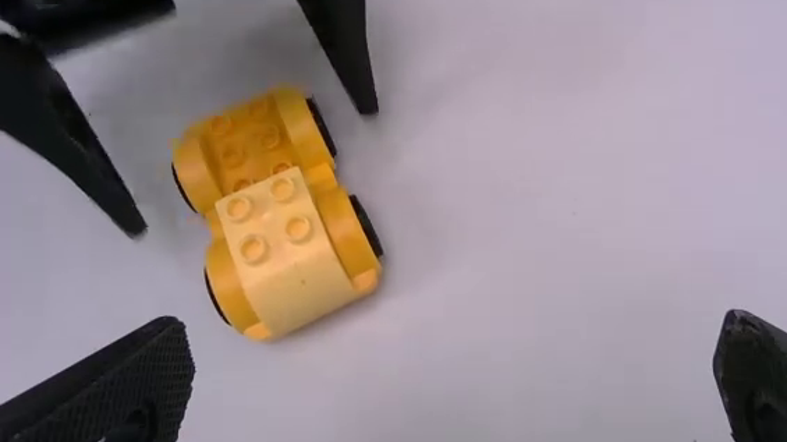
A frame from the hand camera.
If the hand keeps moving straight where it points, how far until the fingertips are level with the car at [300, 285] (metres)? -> 0.08 meters
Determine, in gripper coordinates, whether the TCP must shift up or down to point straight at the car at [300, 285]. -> down
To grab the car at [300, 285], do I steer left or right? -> left
